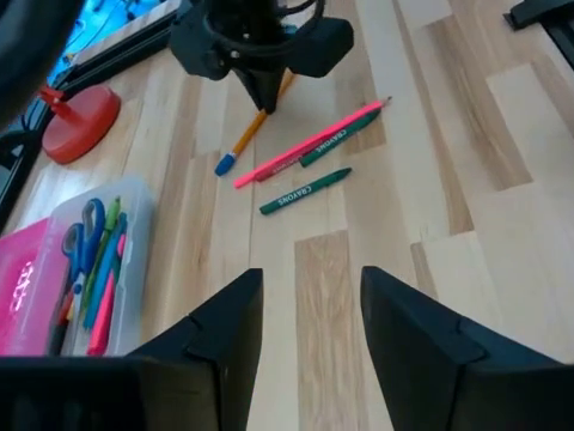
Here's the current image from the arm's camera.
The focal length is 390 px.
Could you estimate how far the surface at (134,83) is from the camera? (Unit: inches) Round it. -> 25 inches
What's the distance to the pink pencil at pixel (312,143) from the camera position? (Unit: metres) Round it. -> 0.37 metres
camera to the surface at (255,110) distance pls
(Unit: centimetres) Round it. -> 45 centimetres
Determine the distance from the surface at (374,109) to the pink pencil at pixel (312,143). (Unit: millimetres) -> 64 millimetres
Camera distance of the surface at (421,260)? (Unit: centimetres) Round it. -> 27 centimetres
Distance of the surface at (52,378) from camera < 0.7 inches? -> no
